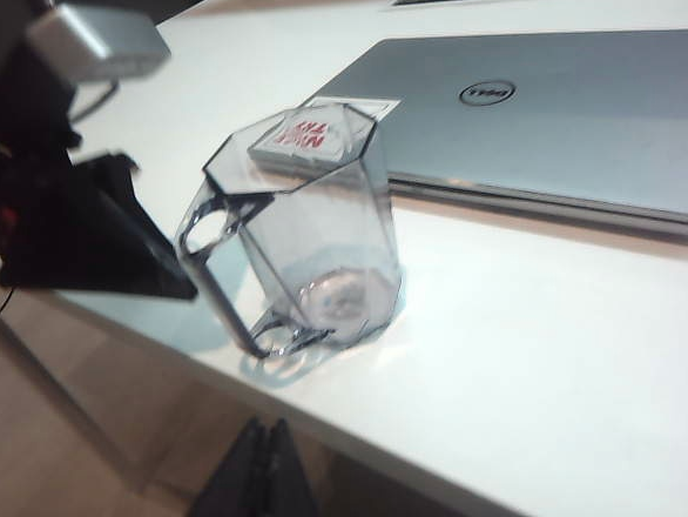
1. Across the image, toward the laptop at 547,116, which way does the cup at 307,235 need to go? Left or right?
right
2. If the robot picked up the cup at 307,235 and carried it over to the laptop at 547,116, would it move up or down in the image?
up
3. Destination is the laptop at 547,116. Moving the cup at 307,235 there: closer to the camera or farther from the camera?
farther
